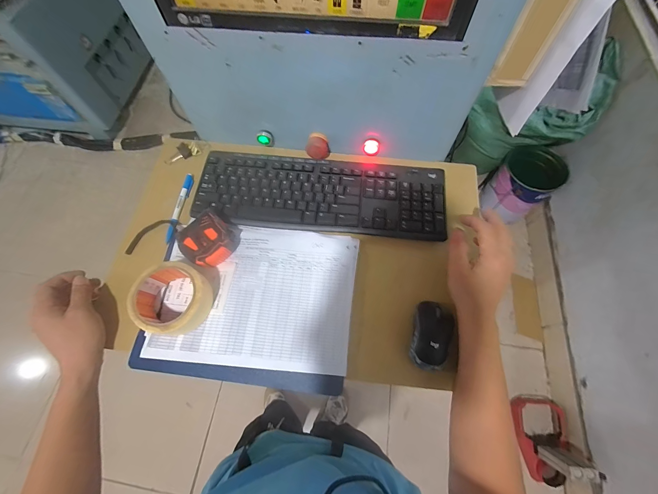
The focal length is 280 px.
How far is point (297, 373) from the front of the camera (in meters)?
0.397

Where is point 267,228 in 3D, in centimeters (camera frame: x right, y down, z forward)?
(-10.4, -3.1, 47.6)

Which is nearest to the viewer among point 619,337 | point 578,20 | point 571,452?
point 578,20

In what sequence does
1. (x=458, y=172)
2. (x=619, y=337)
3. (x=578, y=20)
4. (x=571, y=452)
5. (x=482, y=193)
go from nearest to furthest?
1. (x=578, y=20)
2. (x=458, y=172)
3. (x=619, y=337)
4. (x=571, y=452)
5. (x=482, y=193)

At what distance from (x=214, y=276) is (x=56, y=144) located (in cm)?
250.2

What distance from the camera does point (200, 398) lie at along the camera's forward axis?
54.93 inches

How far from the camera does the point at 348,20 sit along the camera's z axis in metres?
0.338

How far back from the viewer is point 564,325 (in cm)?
132.6

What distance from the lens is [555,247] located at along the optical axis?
1.459 metres

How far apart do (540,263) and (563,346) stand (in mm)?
443

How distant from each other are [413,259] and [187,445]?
4.824ft

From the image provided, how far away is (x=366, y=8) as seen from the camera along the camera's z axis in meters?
0.326

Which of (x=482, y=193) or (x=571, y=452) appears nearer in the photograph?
(x=571, y=452)

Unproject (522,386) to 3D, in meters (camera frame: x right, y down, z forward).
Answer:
(0.968, 0.697, 1.400)

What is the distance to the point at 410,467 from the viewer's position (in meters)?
1.185

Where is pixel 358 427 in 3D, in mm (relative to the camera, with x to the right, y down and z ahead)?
(141, 856, 1333)

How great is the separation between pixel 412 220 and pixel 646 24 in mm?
1611

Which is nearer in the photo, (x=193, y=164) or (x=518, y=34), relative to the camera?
(x=518, y=34)

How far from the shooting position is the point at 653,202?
0.999 meters

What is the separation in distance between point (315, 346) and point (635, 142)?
4.879 feet

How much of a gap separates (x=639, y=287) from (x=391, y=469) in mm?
1152

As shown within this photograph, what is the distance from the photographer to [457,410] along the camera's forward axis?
0.369m

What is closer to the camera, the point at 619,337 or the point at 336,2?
the point at 336,2
